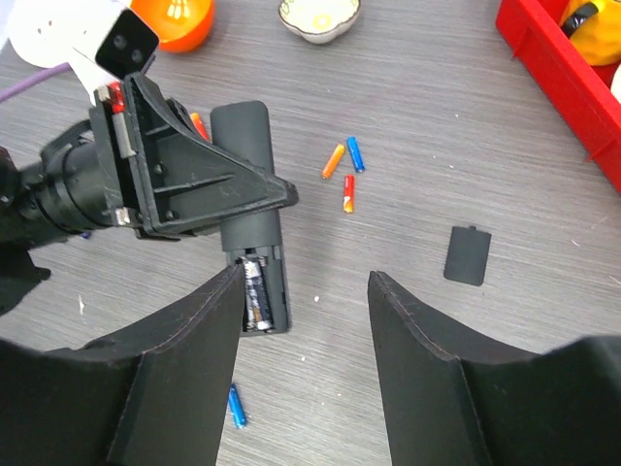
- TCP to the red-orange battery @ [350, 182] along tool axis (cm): 23.1
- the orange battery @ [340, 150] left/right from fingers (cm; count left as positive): -3.3
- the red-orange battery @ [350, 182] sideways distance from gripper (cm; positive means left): -4.4
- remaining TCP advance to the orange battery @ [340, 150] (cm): 26.6
